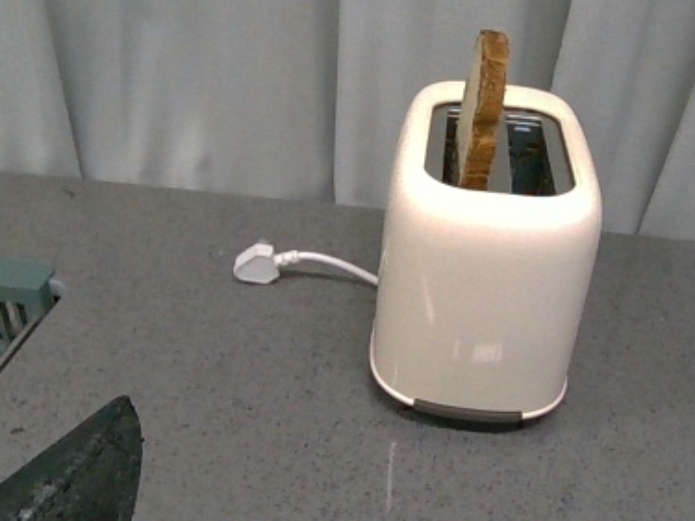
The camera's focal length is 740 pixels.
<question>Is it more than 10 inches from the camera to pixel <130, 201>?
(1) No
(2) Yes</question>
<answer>2</answer>
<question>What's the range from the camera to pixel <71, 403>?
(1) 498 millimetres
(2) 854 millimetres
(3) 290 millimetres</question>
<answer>1</answer>
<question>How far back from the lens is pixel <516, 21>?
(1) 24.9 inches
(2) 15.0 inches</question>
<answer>1</answer>
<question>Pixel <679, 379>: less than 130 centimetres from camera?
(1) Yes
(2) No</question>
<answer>1</answer>
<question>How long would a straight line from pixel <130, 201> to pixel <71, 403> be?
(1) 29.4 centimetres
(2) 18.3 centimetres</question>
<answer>1</answer>
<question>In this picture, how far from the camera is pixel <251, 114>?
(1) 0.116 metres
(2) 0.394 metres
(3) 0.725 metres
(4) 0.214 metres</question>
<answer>3</answer>
